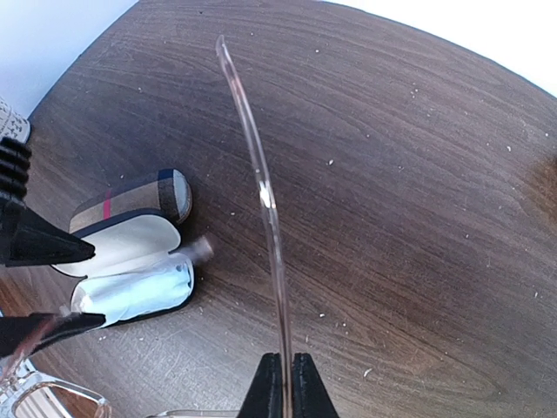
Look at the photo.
**Question:** How distant is the point at (294, 282) from the point at (240, 236) in mm? Format: JSON
**Answer:** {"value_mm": 69}

**Question:** What's the distance between the point at (494, 82) and the point at (500, 326) in mm? Format: JSON
**Answer:** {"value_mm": 322}

**Question:** How far does the point at (283, 340) lie from the point of view of this shot in mm? Format: JSON
**Answer:** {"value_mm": 238}

**Question:** Which would the camera see as farther away: the point at (494, 82) or the point at (169, 385)? Format: JSON
**Answer:** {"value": "point at (494, 82)"}

**Question:** What's the depth of the point at (500, 326) in this frame in mm? Format: JSON
**Answer:** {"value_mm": 216}

**Question:** Straight-line distance, the point at (283, 340) to the point at (154, 217) in mm? Format: JSON
**Answer:** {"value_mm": 152}

